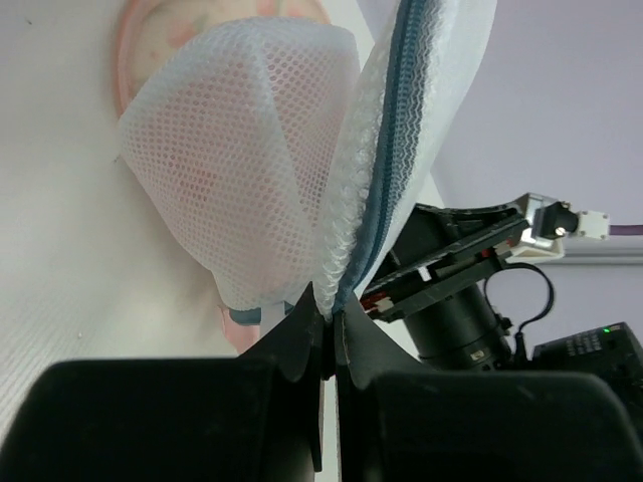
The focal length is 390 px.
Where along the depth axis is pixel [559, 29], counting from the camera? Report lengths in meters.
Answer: Pixel [559, 29] sits about 0.518 m away.
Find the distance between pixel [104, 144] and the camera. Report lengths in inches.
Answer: 10.1 in.
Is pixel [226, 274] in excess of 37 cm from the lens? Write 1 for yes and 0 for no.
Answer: 0
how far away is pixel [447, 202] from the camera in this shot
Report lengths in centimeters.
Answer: 86.7 cm.
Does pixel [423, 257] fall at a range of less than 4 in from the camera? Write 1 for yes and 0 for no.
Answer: 0
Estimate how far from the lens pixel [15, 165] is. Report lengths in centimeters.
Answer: It's about 21.7 cm away.
